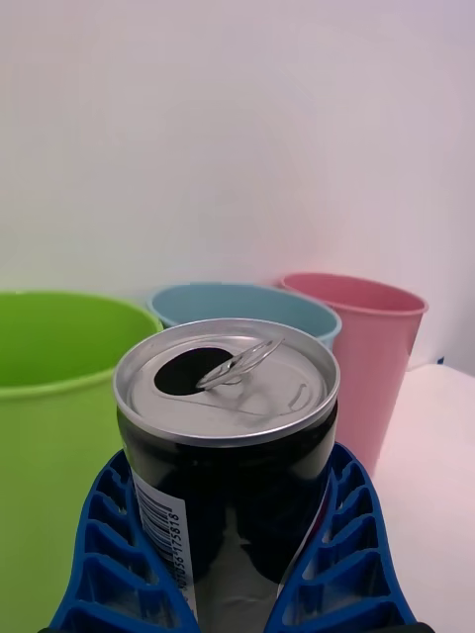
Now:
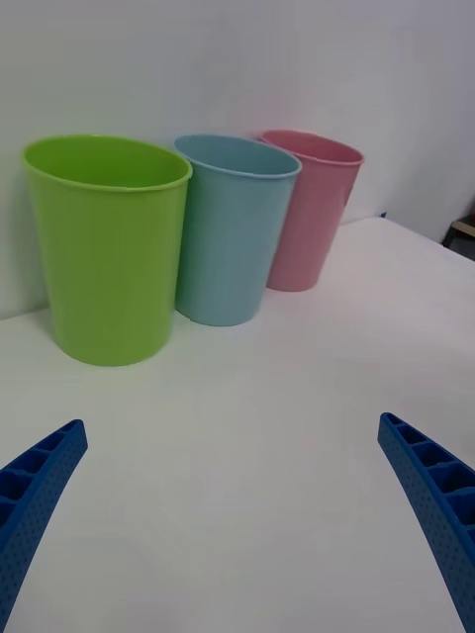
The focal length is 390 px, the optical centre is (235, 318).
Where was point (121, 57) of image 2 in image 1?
[82, 194]
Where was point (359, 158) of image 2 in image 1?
[421, 306]
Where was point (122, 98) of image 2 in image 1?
[84, 243]
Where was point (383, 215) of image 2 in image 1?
[440, 361]
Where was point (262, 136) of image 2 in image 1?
[284, 282]
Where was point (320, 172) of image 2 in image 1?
[368, 327]
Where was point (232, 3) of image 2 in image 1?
[235, 133]
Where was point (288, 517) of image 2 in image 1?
out of view
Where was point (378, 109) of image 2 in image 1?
[423, 245]
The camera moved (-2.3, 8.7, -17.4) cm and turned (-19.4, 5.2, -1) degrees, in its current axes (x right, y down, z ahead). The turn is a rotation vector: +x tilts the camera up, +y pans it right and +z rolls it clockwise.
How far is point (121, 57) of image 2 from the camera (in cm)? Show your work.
Same point in image 1: (82, 194)
Lens distortion: small
Without the rotation = (82, 194) rotated by (19.4, -5.2, 1) degrees = (7, 9)
Parallax in x = 7 − 121 = -114 px
Pixels from centre = 7 − 235 = -228 px
Depth = (focal length × move right − pixels from centre × move ahead) / parallax = (390 × (-2.3) − (-228) × (-17.4)) / (-114) = (-897 − 3967.2) / (-114) = -4864.2 / (-114) = 42.7 cm
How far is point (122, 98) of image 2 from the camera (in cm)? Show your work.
Same point in image 1: (84, 243)
Lens distortion: small
Without the rotation = (84, 243) rotated by (19.4, -5.2, 1) degrees = (19, 79)
Parallax in x = 19 − 122 = -103 px
Pixels from centre = 19 − 235 = -216 px
Depth = (focal length × move right − pixels from centre × move ahead) / parallax = (390 × (-2.3) − (-216) × (-17.4)) / (-103) = (-897 − 3758.4) / (-103) = -4655.4 / (-103) = 45.2 cm
